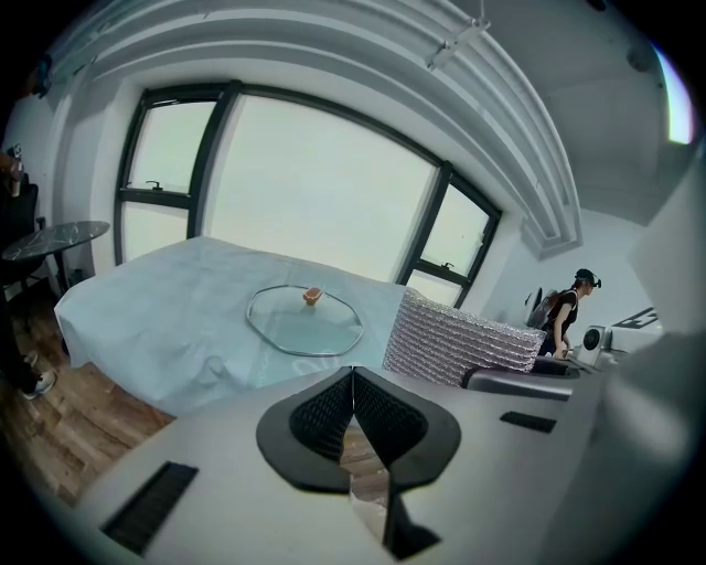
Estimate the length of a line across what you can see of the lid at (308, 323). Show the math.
Real span ~ 29.3 cm
Edge pixels: (247, 307), (360, 338)
Apparent span = sqrt((360 - 247)**2 + (338 - 307)**2) = 117 px
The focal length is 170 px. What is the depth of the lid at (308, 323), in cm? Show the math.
Depth = focal length * real span / apparent span = 170 * 29.3 / 117 = 42.6 cm
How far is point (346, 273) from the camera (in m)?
0.947
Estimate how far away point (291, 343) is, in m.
0.314
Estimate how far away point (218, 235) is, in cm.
102.5
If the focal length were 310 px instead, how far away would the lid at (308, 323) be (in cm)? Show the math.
Depth = focal length * real span / apparent span = 310 * 29.3 / 117 = 77.6 cm
